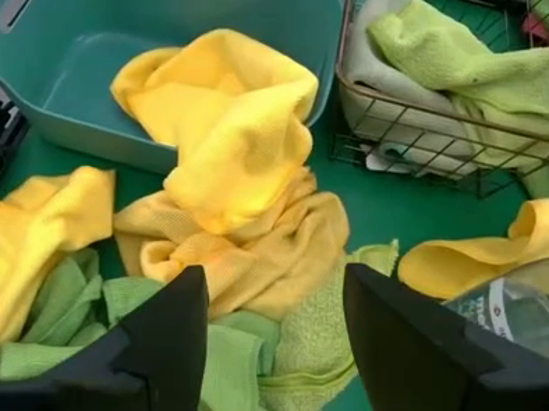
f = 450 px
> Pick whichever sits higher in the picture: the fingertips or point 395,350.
The fingertips are higher in the picture.
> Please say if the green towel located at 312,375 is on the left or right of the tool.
Right, no doubt.
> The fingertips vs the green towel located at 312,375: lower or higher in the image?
In the image, the fingertips appear higher than the green towel located at 312,375.
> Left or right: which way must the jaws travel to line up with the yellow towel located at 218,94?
Left, I think.
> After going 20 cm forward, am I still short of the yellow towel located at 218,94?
yes
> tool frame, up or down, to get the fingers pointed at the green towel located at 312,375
Go down.
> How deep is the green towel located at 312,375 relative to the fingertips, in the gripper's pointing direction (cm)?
Close to 15.1 cm.
